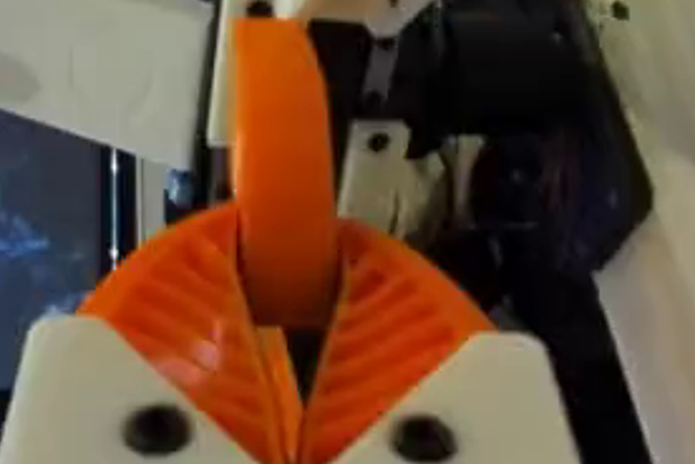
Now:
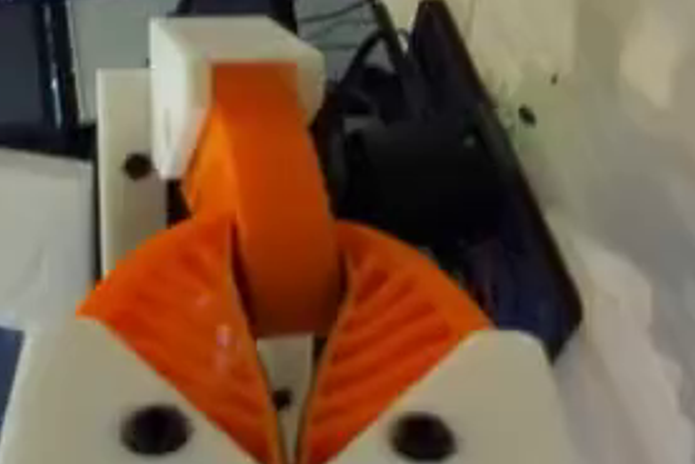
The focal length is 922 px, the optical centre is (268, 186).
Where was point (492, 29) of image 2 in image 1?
out of view
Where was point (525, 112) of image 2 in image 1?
[618, 7]
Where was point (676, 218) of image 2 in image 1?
out of view
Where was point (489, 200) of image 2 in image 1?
[570, 98]
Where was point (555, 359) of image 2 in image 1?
[616, 256]
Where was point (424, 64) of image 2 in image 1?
out of view
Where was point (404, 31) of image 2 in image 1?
out of view
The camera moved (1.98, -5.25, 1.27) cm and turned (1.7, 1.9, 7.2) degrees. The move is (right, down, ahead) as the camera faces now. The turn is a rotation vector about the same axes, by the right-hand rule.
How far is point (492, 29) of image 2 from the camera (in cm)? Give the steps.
Same point in image 1: out of view, so can't triangulate
Estimated depth ≈ 44.4 cm
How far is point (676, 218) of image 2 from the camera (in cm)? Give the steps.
Same point in image 1: out of view, so can't triangulate
Estimated depth ≈ 32.0 cm
